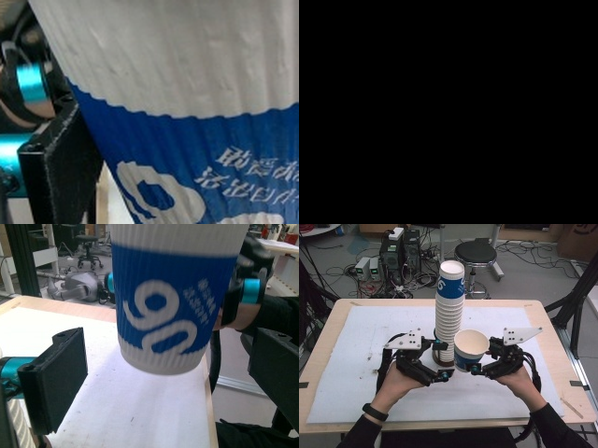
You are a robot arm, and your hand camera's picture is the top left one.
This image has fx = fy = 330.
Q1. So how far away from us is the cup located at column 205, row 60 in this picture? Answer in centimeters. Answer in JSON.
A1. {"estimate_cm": 5.3}

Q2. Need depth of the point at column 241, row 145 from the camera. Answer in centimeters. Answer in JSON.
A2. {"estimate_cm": 6.4}

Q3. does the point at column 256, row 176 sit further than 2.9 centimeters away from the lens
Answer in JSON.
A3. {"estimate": true}

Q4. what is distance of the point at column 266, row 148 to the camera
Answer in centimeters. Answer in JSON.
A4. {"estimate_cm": 6.5}

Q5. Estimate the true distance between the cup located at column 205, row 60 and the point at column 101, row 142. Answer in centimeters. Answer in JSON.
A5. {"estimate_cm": 3.8}

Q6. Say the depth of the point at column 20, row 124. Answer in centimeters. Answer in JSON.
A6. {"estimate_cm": 31.4}

